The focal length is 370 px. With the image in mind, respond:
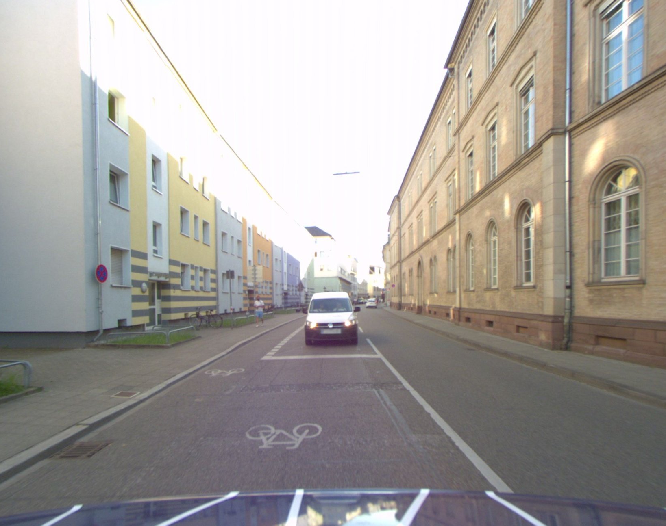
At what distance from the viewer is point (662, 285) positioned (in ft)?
26.4

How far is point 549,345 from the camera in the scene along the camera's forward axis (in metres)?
10.5

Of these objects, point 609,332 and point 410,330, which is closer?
point 609,332

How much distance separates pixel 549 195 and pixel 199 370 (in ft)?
34.3

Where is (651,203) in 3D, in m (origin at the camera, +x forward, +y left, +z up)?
(8.44, -6.50, 1.15)

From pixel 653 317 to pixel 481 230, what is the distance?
8945mm

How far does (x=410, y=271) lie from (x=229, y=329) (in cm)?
2535

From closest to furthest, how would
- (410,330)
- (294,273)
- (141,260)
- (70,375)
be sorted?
1. (70,375)
2. (141,260)
3. (410,330)
4. (294,273)

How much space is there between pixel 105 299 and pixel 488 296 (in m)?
14.4

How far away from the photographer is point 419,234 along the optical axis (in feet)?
114

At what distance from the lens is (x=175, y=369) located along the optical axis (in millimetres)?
8474

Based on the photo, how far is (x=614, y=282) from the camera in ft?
31.0

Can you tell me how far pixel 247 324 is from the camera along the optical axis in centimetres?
2081

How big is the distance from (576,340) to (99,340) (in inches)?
537

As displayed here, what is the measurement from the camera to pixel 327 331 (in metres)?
11.8

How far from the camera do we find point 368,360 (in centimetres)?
959

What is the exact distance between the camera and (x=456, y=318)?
1979 centimetres

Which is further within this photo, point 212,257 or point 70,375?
point 212,257

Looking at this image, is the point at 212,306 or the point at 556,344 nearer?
the point at 556,344

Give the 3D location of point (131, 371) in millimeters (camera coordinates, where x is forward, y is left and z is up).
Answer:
(8049, 4728, -2529)

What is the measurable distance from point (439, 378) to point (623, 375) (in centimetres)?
350

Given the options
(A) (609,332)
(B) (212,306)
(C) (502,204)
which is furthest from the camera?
(B) (212,306)

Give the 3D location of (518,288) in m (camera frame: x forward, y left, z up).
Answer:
(13.03, -6.16, -0.95)
